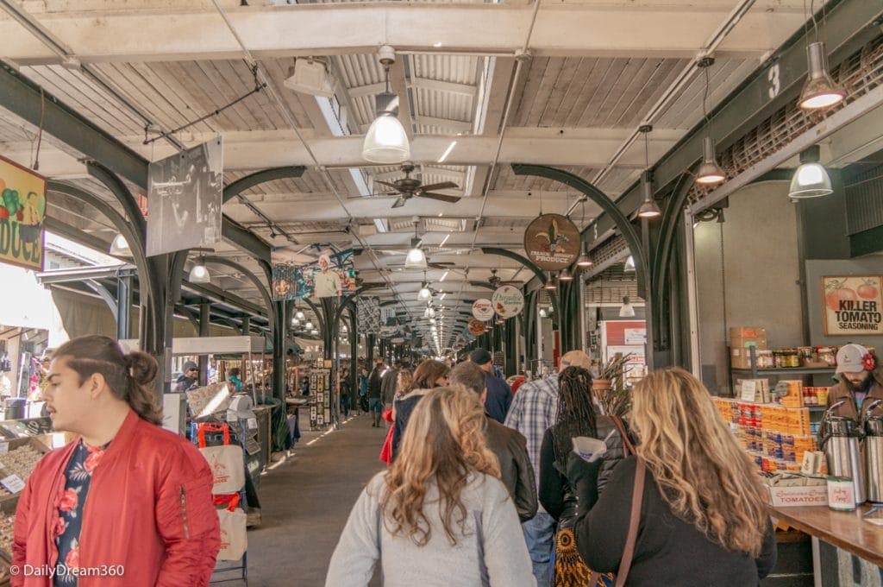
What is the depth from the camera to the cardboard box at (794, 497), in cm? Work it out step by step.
Edge pixels: (770, 496), (827, 496)
Physical span parallel to the image plane ≈ 30.8 cm
Span in pixels = 827 - 770 = 57 px
Focal length ≈ 670 px
Depth = focal length * physical span / span in pixels = 670 * 30.8 / 57 = 362.0 cm
